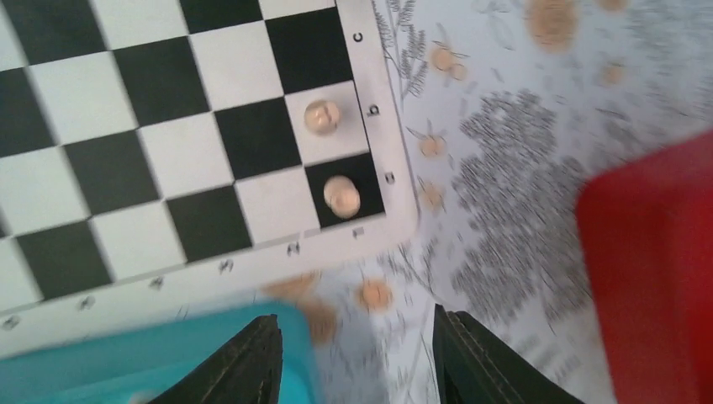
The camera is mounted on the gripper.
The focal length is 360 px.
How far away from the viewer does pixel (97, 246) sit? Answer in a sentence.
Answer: I'd say 184 mm.
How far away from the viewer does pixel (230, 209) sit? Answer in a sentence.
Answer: I'd say 191 mm.
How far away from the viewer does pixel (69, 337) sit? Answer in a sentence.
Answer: I'd say 190 mm.
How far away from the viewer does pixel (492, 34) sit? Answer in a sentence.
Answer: I'd say 197 mm.
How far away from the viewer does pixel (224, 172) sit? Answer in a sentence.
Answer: I'd say 187 mm.
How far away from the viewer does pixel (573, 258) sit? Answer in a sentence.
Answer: I'd say 230 mm.
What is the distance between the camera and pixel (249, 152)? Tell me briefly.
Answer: About 188 mm.
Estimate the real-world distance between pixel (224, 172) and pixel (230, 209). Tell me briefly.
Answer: About 20 mm.
